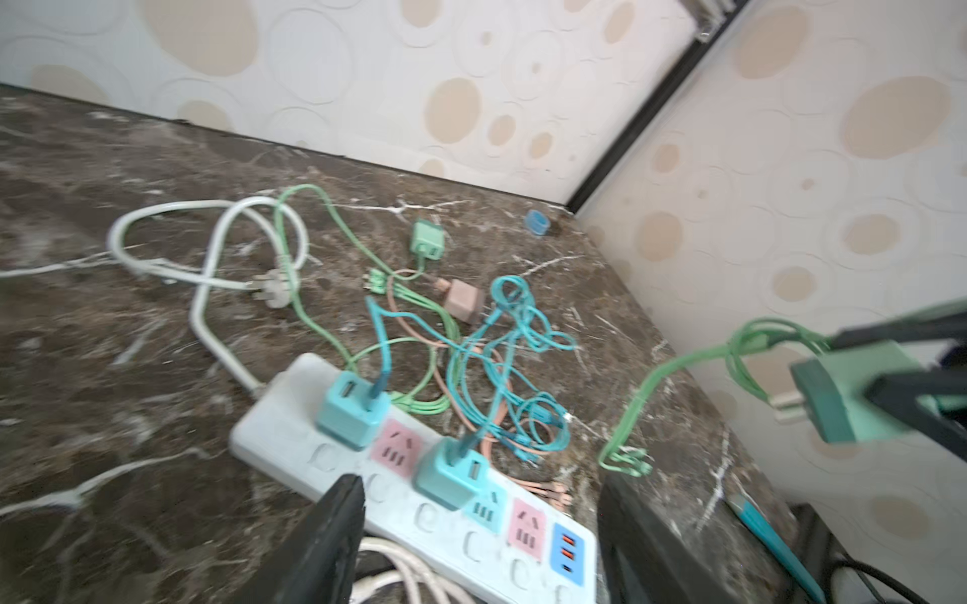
relative to the white power strip, is the teal socket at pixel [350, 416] left or right in the picture?
Answer: Left
If the robot picked up the teal socket and carried it over to the white power strip, would it move up or down in the image?
Answer: Down
Would a 200 mm advance of the gripper push its fingertips past the spot where they're even with the white power strip?
Answer: Yes
